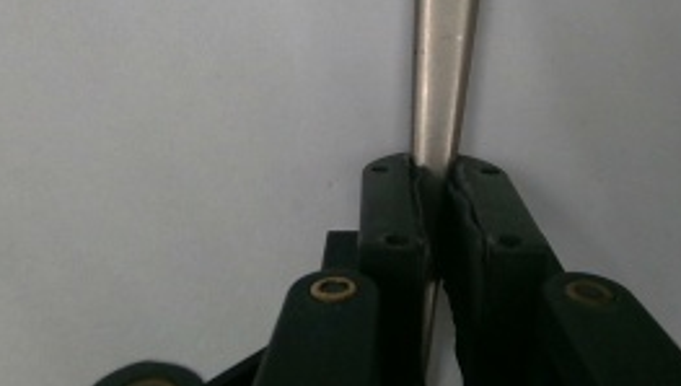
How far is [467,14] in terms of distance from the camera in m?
0.085

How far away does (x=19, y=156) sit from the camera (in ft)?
0.349

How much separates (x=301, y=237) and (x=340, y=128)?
0.86 inches

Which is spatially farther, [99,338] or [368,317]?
[99,338]

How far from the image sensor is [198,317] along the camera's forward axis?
0.112m

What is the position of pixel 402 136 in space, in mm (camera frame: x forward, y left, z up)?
(91, -10, 9)

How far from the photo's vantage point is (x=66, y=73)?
10.2cm

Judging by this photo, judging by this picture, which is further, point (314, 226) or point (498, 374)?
point (314, 226)

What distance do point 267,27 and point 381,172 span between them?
33 millimetres

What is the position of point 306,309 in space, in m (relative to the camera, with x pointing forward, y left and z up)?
(0.067, 0.004, -0.013)

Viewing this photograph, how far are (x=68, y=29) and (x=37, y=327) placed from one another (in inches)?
2.30

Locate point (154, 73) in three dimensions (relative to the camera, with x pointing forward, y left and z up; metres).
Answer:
(0.101, 0.033, 0.021)

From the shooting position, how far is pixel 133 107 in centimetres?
10.3

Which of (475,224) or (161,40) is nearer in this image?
(475,224)

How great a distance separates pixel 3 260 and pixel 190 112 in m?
0.047

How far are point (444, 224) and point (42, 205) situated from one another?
7.5cm

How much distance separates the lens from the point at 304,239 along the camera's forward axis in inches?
4.22

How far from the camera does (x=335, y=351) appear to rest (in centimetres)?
6.0

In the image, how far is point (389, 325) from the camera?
74 millimetres

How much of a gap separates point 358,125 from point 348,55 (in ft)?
0.041

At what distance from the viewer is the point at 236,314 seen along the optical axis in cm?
11.2
